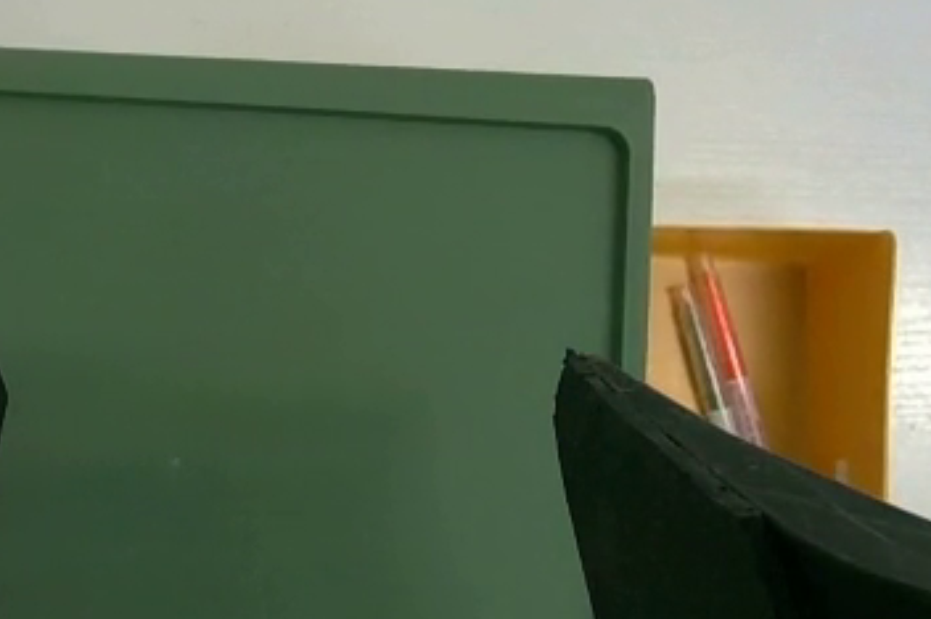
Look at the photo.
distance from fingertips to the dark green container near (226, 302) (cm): 8
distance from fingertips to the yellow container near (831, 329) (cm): 34
